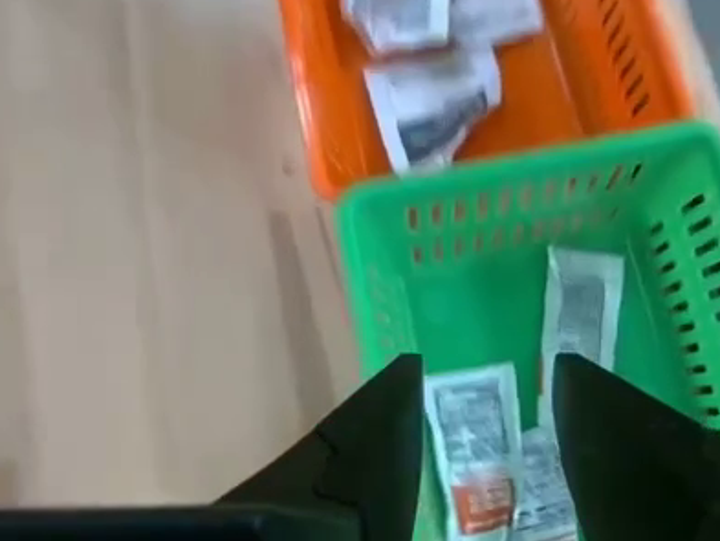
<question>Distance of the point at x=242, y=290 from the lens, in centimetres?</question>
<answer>The depth is 22.2 cm.</answer>
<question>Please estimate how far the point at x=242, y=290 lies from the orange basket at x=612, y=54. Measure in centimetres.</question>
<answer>Estimated: 15.4 cm.</answer>
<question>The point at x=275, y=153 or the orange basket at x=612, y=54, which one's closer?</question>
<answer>The nearer one is the orange basket at x=612, y=54.</answer>
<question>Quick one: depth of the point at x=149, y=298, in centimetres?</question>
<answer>It's roughly 22.5 cm from the lens.</answer>
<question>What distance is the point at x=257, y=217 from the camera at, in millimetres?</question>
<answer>I'd estimate 228 mm.</answer>
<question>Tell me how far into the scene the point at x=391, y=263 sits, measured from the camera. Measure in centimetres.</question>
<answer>About 19.6 cm from the camera.</answer>
